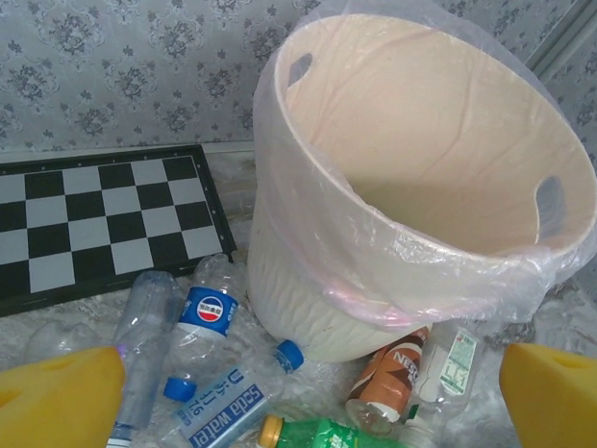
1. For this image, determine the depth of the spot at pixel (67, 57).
Roughly 44.9 centimetres.
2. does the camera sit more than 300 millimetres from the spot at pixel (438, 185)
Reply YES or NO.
YES
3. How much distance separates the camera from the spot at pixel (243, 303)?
It's about 47.4 centimetres away.
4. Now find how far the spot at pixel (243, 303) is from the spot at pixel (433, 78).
About 33.8 centimetres, straight-line.
